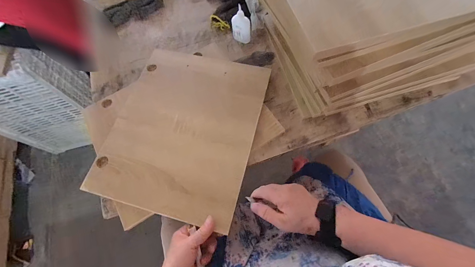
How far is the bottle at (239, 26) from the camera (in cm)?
52.3
